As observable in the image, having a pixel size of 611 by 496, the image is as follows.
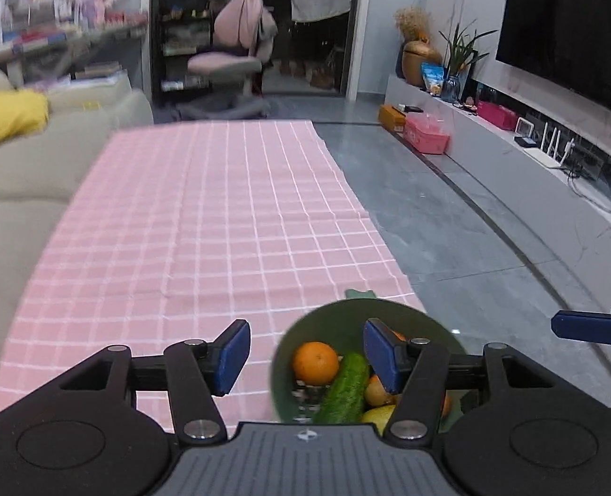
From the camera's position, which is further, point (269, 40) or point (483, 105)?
point (269, 40)

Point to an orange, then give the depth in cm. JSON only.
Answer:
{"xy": [314, 361], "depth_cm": 31.7}

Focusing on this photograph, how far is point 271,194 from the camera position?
2.196 feet

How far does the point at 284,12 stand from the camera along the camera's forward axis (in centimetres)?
289.5

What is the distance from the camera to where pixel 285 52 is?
133.57 inches

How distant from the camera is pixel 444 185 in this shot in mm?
1680

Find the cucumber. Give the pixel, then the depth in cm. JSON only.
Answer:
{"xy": [345, 388], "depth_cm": 30.0}

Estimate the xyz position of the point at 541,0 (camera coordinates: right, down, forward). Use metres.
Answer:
(1.203, -1.262, 1.140)

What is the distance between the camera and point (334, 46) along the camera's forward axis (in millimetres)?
3203

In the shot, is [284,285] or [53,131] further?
[53,131]

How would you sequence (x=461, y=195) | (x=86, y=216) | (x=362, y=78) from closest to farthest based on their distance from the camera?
(x=86, y=216), (x=461, y=195), (x=362, y=78)

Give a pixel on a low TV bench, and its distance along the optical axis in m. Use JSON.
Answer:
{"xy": [537, 168], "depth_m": 1.331}

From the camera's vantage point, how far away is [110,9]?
6.122ft

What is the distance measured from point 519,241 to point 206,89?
7.779ft

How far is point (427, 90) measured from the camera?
2181mm

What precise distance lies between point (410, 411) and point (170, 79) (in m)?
2.976

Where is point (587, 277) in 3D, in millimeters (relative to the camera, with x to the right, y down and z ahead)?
(1155, 126, 1096)

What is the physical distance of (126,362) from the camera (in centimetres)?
8.6

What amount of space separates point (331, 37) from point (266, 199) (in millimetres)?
3291

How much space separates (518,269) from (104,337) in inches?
52.59
